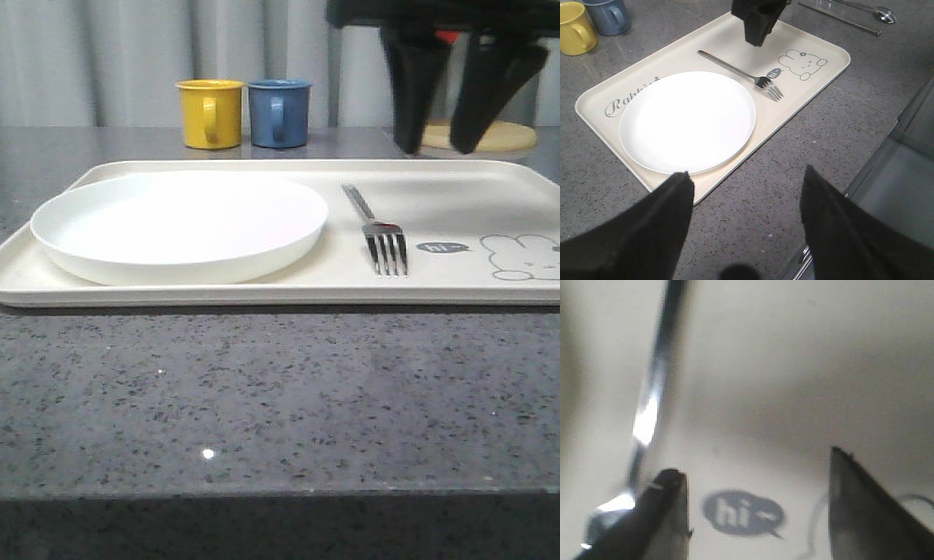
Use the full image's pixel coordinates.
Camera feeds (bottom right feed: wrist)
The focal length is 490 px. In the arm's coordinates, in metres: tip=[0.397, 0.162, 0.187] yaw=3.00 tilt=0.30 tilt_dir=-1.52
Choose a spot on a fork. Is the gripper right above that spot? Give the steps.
Fork: pixel (670, 319)
Spot straight below the gripper: (773, 442)
Offset right in the image ≈ -0.035 m
Offset up in the image ≈ 0.046 m
Image right, in the arm's axes = (cos(yaw), sin(yaw)) = (cos(3.00), sin(3.00)) = (-0.990, 0.141)
Image up, in the arm's axes = (-sin(yaw), cos(yaw)) = (-0.141, -0.990)
Move = offset right × image right + offset up × image up = -0.035 × (-0.990, 0.141) + 0.046 × (-0.141, -0.990) = (0.028, -0.050) m
Goal = tip + move = (0.397, 0.162) + (0.028, -0.050) = (0.425, 0.112) m
Distance to move = √(0.028² + (-0.050)²) = 0.057 m
Lined up (within 0.02 m)? 0.057 ≥ 0.02, so no
